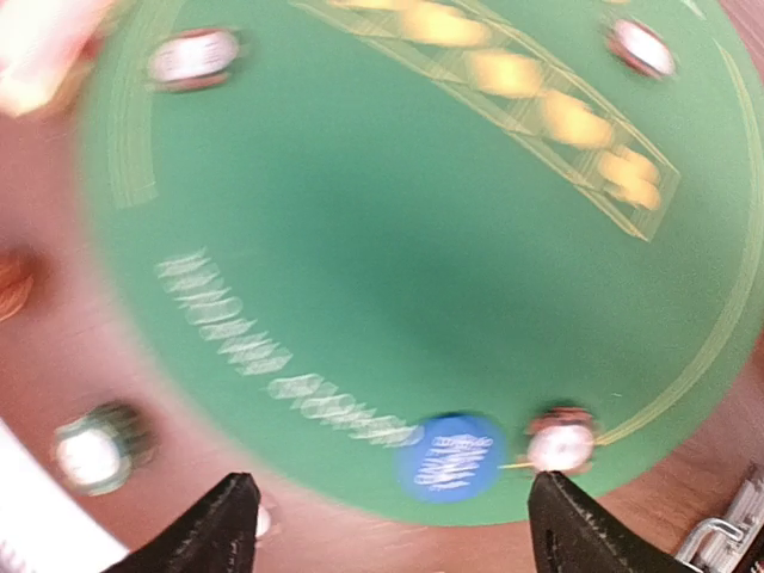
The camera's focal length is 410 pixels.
How far left or right of the fingertips is the blue button?
1.2 in to the right
how much further forward from the gripper tips to the blue button
approximately 2.8 in
